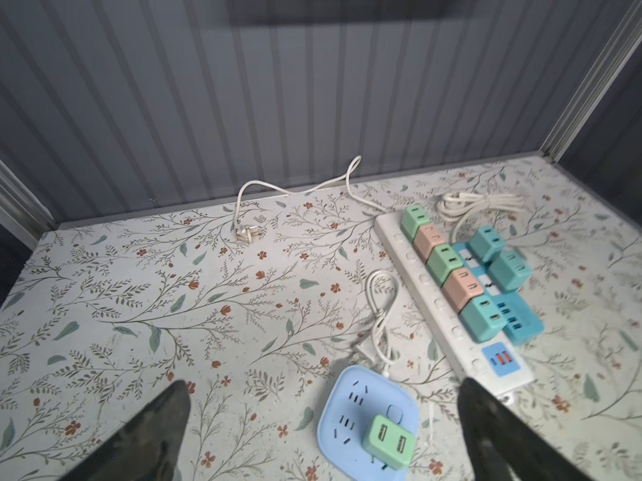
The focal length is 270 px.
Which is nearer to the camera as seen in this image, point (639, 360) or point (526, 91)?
point (639, 360)

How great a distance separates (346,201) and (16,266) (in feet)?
2.048

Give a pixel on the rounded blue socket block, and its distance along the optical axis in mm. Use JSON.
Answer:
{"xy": [357, 399], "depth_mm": 310}

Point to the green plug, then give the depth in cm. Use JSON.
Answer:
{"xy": [389, 441], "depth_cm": 24.7}

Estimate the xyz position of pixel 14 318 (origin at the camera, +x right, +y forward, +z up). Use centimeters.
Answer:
(-45.2, 40.3, -10.8)

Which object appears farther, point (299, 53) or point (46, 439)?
point (299, 53)

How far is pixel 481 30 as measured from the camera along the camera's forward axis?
48.8 cm

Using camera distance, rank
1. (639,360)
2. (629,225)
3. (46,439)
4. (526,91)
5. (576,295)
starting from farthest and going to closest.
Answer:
(526,91)
(629,225)
(576,295)
(639,360)
(46,439)

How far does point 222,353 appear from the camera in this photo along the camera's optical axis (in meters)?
0.371

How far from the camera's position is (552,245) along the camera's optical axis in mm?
495

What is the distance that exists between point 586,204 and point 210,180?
2.607 feet

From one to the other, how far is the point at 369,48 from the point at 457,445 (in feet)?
1.835

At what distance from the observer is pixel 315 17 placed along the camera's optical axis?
0.421m

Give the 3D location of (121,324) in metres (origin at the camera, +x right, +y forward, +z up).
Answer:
(-0.291, 0.397, -0.114)

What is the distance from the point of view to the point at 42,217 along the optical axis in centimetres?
52.9

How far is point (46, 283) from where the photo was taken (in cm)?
44.0

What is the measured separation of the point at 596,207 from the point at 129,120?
91.1 cm

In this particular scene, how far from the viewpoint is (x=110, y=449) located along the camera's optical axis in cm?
6.5

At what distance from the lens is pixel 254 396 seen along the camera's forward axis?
1.109 ft
